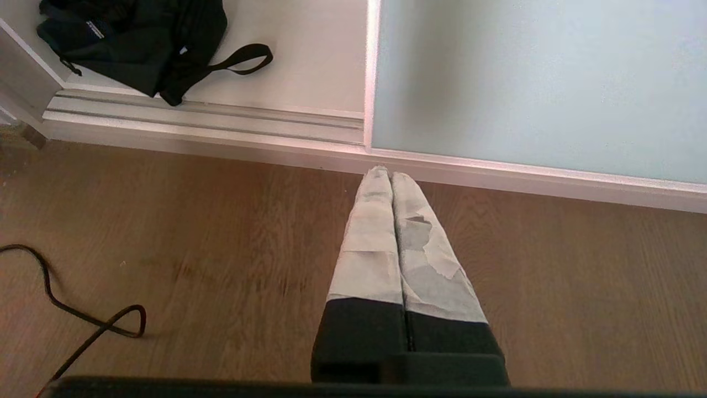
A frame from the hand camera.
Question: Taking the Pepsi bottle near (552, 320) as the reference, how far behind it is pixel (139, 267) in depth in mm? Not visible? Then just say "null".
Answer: null

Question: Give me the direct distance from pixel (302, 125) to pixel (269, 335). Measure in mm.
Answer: Estimated: 423mm.

